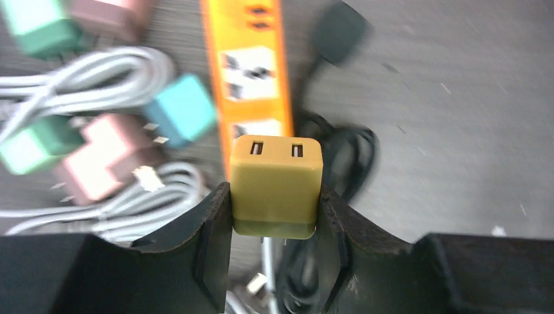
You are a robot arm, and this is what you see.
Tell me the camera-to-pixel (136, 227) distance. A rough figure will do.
roughly 23 centimeters

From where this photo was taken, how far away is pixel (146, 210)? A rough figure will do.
roughly 23 centimeters

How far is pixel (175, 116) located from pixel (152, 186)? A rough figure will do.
roughly 6 centimeters

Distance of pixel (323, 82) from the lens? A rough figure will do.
roughly 22 centimeters

